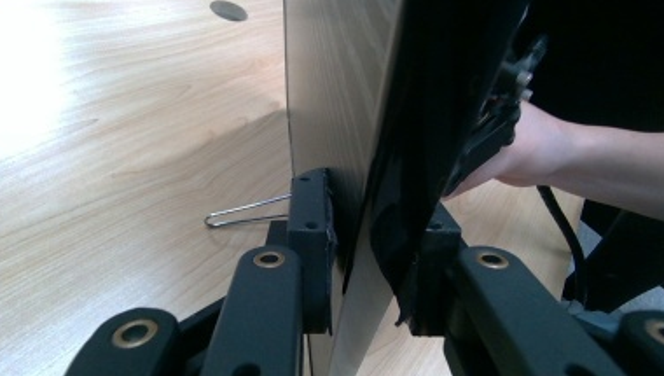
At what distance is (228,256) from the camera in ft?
0.904

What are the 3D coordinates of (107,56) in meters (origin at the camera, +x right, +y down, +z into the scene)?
(-0.217, -0.127, 0.359)

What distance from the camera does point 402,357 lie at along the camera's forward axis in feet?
0.915

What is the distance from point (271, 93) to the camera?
41.9 cm

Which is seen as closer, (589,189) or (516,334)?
(516,334)

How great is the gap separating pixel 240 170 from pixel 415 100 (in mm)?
296

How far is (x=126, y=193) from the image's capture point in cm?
27.6

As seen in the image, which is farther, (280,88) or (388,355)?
(280,88)

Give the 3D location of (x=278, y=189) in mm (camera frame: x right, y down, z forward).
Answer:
(-47, 2, 335)

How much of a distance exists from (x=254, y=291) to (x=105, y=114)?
316 millimetres

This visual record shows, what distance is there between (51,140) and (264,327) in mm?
306

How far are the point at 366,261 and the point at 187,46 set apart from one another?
1.365 feet

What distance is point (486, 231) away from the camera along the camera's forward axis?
1.342 feet

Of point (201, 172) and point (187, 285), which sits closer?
point (187, 285)

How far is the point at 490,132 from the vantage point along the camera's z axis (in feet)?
0.738

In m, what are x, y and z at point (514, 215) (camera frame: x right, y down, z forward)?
(0.210, 0.032, 0.444)

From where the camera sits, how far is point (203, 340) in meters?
0.068

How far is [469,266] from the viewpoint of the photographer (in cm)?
7.4

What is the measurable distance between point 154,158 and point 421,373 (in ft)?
0.874

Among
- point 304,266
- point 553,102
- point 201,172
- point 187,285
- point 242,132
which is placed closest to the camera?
point 304,266

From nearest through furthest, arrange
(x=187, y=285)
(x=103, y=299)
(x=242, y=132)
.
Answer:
(x=103, y=299)
(x=187, y=285)
(x=242, y=132)

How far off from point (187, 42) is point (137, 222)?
24.4 centimetres

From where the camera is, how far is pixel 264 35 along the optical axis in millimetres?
489
